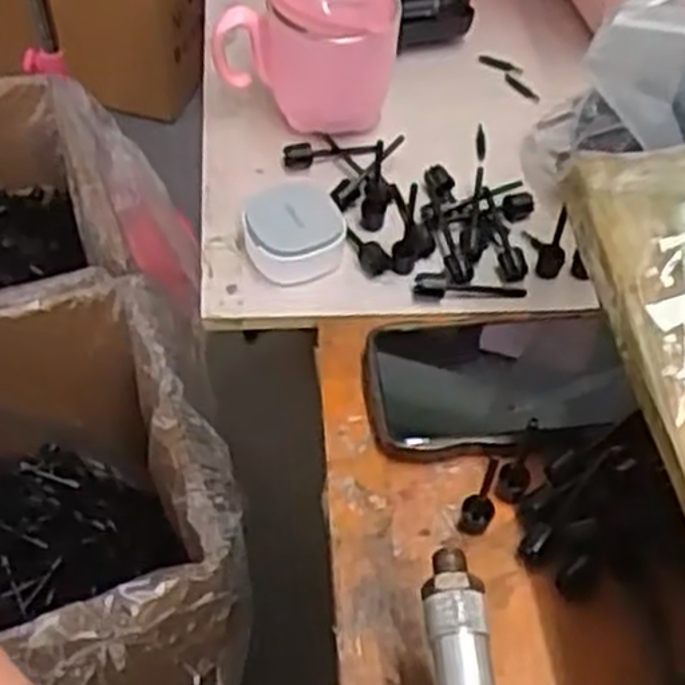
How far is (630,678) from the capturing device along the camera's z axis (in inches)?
16.91

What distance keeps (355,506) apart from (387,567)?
3.5 cm

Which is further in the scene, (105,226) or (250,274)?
(105,226)

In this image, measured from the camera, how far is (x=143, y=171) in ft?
3.823

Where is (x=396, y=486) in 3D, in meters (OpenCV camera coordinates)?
(0.026, 0.070, 0.483)

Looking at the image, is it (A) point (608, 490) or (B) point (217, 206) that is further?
(B) point (217, 206)

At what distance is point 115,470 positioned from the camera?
1.051m

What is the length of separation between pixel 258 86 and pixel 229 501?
32.0cm

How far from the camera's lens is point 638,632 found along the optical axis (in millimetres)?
439

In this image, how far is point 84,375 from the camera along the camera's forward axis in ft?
3.091

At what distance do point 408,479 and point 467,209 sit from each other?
0.184 metres

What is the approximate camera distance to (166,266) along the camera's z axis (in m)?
1.165

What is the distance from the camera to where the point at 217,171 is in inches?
24.43

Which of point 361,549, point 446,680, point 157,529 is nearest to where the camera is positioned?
point 446,680

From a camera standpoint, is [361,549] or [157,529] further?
[157,529]

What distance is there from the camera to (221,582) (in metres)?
0.733

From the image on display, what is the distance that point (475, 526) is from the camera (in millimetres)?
465

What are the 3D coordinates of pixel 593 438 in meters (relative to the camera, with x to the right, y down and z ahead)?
(0.123, 0.047, 0.489)

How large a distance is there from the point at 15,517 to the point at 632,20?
0.816 metres

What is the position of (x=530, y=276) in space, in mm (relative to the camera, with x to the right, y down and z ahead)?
(107, -38, 568)

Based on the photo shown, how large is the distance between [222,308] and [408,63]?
9.43 inches

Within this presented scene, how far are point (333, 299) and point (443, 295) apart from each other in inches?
2.43

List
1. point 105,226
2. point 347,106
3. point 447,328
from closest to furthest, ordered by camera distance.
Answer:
1. point 447,328
2. point 347,106
3. point 105,226
